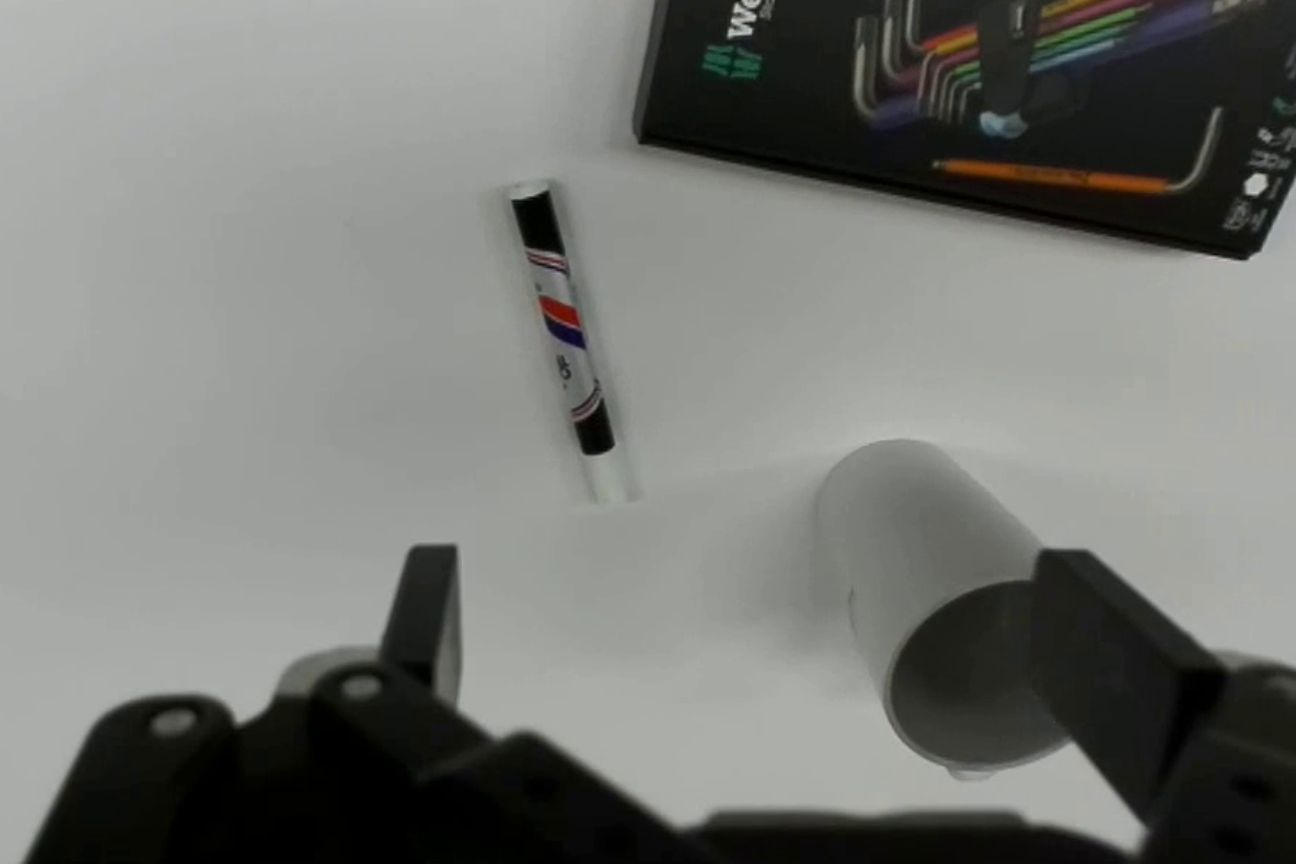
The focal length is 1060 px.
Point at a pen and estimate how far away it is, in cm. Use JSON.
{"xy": [528, 195], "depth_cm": 41.8}
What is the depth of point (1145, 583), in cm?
51.0
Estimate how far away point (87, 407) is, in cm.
46.3
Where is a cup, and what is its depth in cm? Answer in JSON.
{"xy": [933, 553], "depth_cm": 38.3}
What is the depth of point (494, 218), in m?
0.43
